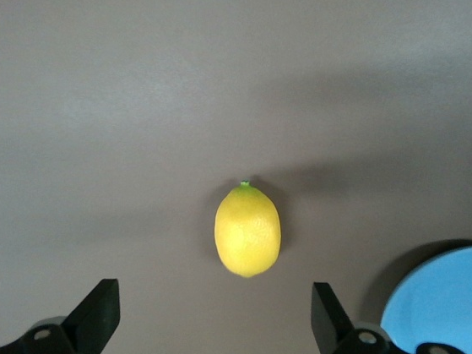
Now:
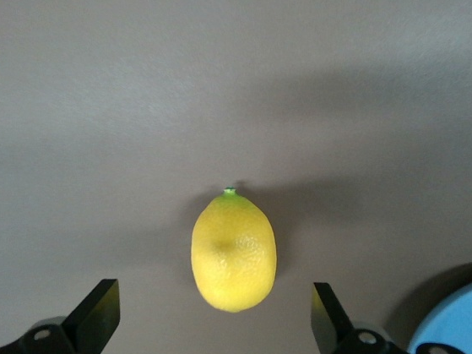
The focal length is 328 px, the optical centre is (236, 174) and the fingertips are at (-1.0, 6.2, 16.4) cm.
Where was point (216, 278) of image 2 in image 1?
[235, 249]
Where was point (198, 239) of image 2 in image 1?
[220, 219]
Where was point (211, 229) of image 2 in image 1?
[231, 211]
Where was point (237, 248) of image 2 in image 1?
[251, 226]
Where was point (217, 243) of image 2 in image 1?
[236, 222]
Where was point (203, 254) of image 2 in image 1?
[224, 231]
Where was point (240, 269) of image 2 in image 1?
[253, 242]
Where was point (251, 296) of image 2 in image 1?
[261, 263]
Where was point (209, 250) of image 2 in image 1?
[230, 228]
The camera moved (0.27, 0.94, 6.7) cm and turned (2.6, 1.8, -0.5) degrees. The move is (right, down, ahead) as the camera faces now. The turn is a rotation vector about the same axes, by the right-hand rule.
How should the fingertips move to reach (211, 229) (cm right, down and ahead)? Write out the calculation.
Match in image 1: (231, 211)
Lens distortion: small
Corrected for the turn = (231, 211) rotated by (-2.6, -1.8, 0.5) degrees = (220, 226)
Shift in x = 220 − 211 = 9 px, too small to triangulate
Depth by eye ≈ 22.3 cm
Right of the camera = (x − centre x) × depth / focal length = (211 − 236) × 22.3 / 328 = -1.7 cm
Down from the camera = (y − centre y) × depth / focal length = (229 − 174) × 22.3 / 328 = 3.7 cm
Offset = (right, down, depth) − fingertips = (-1.7, 3.7, 22.3) − (-1.0, 6.2, 16.4) = (-0.7, -2.5, 5.9) cm
Would the fingertips close on that exact spot? no
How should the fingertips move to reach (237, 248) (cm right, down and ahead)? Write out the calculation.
Match in image 1: (251, 226)
Lens distortion: small
Corrected for the turn = (251, 226) rotated by (-2.6, -1.8, 0.5) degrees = (240, 241)
Shift in y = 241 − 248 = -7 px, too small to triangulate
Depth by eye ≈ 21.6 cm
Right of the camera = (x − centre x) × depth / focal length = (237 − 236) × 21.6 / 328 = 0.1 cm
Down from the camera = (y − centre y) × depth / focal length = (248 − 174) × 21.6 / 328 = 4.9 cm
Offset = (right, down, depth) − fingertips = (0.1, 4.9, 21.6) − (-1.0, 6.2, 16.4) = (1.1, -1.3, 5.2) cm
Would the fingertips close on that exact spot? no
